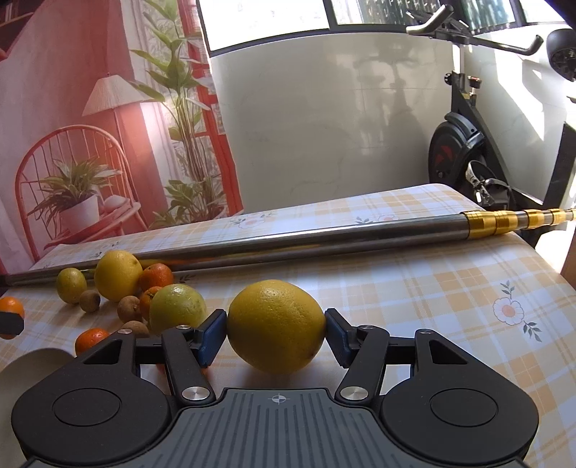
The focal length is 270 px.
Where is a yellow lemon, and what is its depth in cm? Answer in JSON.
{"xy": [275, 324], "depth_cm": 11.8}
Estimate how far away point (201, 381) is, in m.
0.064
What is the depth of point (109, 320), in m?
0.245
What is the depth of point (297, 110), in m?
1.167
